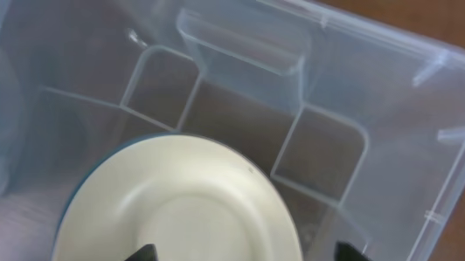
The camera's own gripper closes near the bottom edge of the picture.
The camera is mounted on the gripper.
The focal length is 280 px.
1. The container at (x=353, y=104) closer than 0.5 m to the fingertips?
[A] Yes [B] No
[A] Yes
